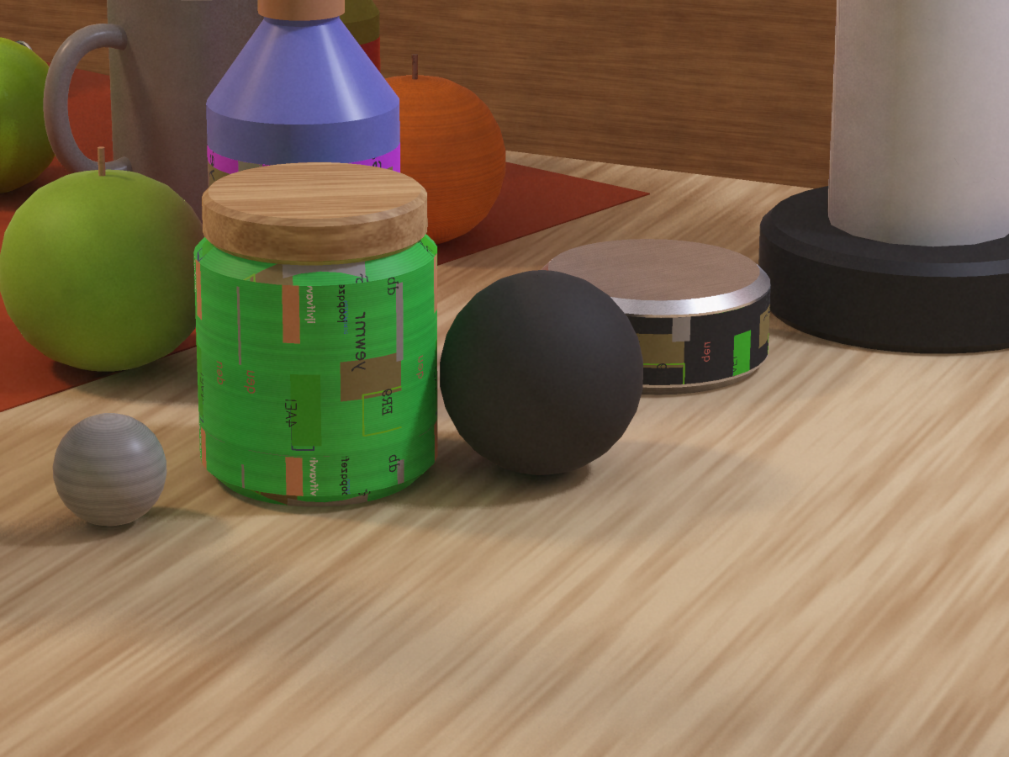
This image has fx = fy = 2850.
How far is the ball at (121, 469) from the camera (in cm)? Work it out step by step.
Physical size ≈ 3.4 cm
Edges: (53, 469), (166, 469)
Apparent size = 166 - 53 = 113 px
Depth = focal length * physical size / apparent size = 2850 * 3.4 / 113 = 85.8 cm
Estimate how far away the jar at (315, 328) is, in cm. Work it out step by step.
Physical size ≈ 11.5 cm
Edges: (315, 162), (315, 505)
Apparent size = 505 - 162 = 343 px
Depth = focal length * physical size / apparent size = 2850 * 11.5 / 343 = 95.6 cm
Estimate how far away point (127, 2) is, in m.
1.176
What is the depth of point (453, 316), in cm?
109.5
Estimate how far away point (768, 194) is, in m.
1.264
